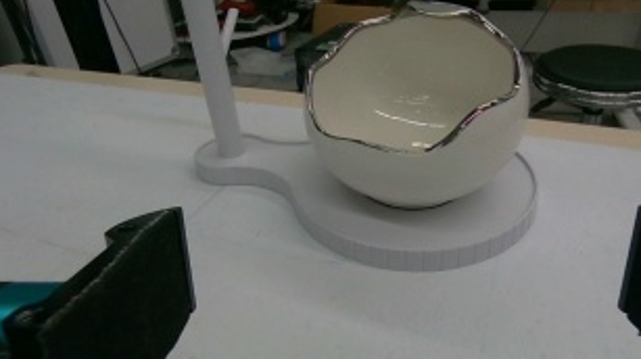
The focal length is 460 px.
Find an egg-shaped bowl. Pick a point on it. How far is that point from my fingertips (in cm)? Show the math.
Where the fingertips would meet: pixel (392, 232), depth ≈ 11.2 cm
Egg-shaped bowl: pixel (416, 88), depth ≈ 32.1 cm
Forward = object depth − fingertip depth = 32.1 − 11.2 = 20.9 cm
Right of the fingertips ≈ 3.4 cm
Down from the fingertips ≈ -8.9 cm
Total distance = √(forward² + right² + down²) = √(20.9² + 3.4² + (-8.9)²) = 23.0 cm
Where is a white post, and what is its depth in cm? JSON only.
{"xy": [211, 69], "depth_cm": 31.9}
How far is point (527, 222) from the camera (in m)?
0.283
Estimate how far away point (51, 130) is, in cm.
43.8
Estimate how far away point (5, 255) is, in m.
0.285
